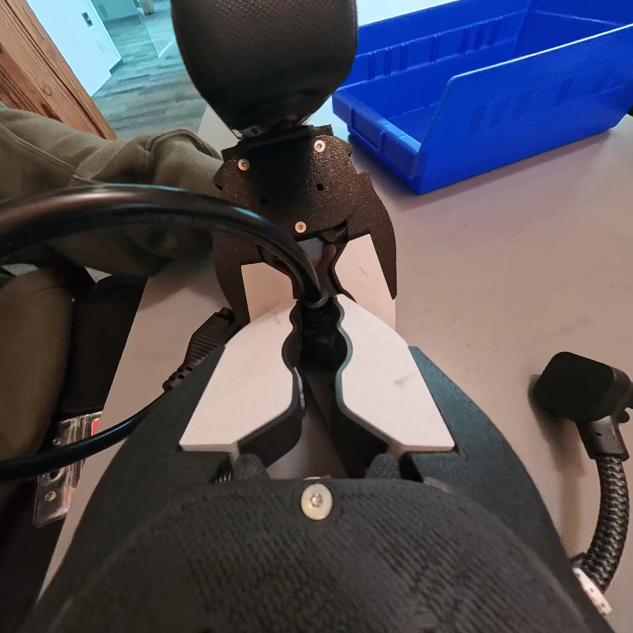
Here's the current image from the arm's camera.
What depth would a depth sensor at the camera report for the point at <482, 407>? Reply in plain English.

In this image, the depth of the point at <482, 407> is roughly 16.6 centimeters.

What depth would a depth sensor at the camera report for the point at <67, 143>? Reply in plain English.

In this image, the depth of the point at <67, 143> is roughly 19.3 centimeters.

What depth would a depth sensor at the camera report for the blue bin at <479, 103>? Reply in plain English.

In this image, the depth of the blue bin at <479, 103> is roughly 22.3 centimeters.

